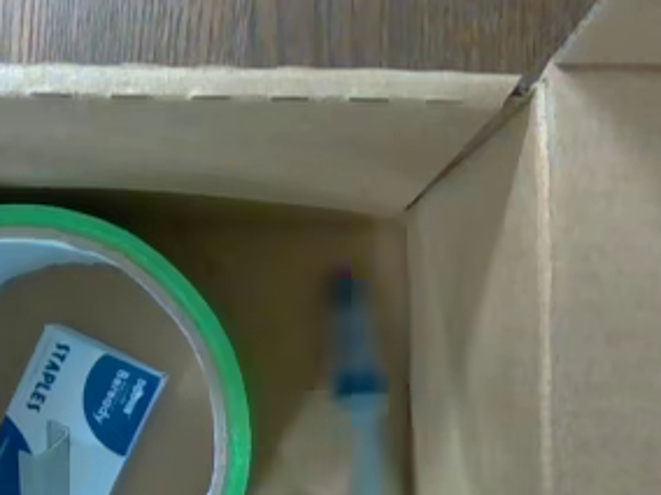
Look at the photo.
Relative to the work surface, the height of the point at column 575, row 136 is 9.9cm.
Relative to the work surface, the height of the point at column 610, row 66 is 10.0cm.
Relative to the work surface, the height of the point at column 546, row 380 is 9.7cm.
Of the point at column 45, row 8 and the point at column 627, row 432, the point at column 45, row 8 is lower.
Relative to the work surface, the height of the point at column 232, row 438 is 4.8cm.
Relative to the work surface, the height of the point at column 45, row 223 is 4.9cm.
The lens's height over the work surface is 19.6cm.
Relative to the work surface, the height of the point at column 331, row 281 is 0.0cm.
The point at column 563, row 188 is 9.9cm above the work surface.
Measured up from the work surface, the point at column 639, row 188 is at 9.9cm.
